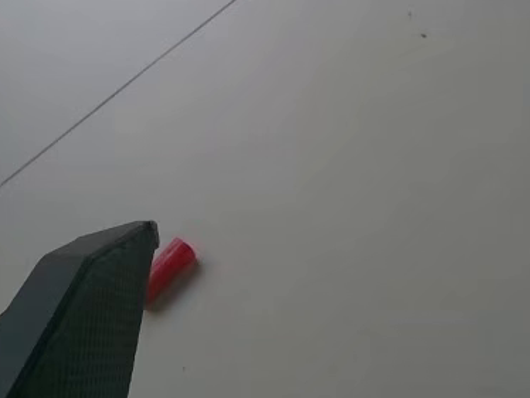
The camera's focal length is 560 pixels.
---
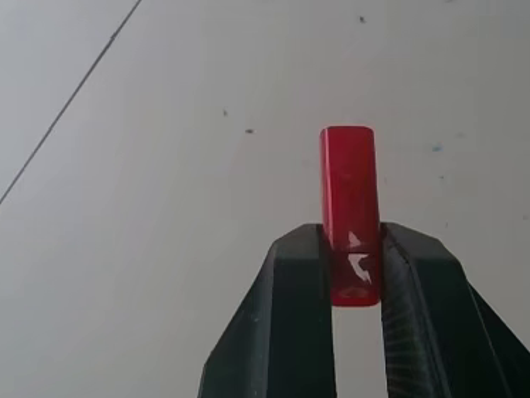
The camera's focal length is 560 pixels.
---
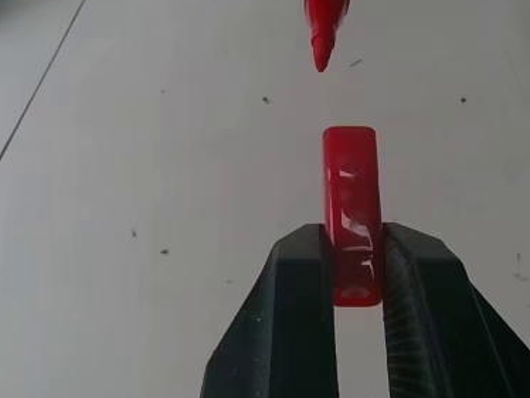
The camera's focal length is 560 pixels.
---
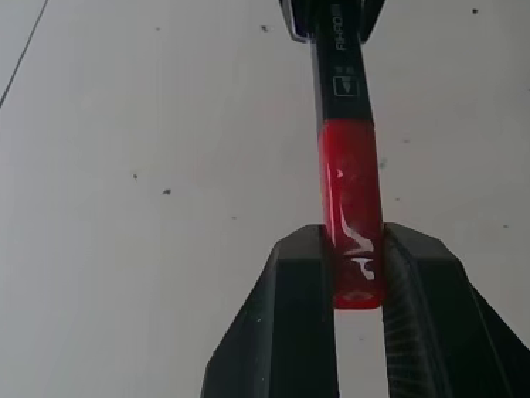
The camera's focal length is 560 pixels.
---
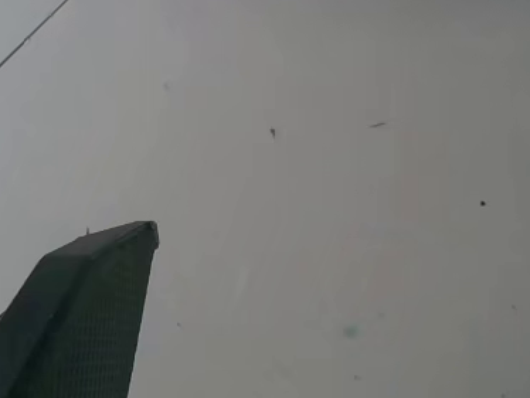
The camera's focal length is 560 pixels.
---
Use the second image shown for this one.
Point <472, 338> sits 0.065 metres from the camera.
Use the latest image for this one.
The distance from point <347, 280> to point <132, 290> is 0.092 metres.
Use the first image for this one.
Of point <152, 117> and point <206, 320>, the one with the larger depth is point <152, 117>.
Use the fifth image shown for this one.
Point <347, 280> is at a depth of 0.170 metres.
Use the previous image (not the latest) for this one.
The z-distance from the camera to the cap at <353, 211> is 0.098 metres.
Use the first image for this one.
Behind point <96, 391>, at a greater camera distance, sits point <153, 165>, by 0.202 metres.
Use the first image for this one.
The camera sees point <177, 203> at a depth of 0.261 metres.
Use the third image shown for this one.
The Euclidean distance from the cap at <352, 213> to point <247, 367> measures 0.041 metres.
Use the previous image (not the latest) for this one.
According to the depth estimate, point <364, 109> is 0.107 metres from the camera.
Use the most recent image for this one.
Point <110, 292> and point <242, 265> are 0.098 metres apart.
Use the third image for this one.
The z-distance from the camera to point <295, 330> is 0.067 metres.
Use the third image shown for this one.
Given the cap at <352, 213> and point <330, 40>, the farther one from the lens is point <330, 40>.
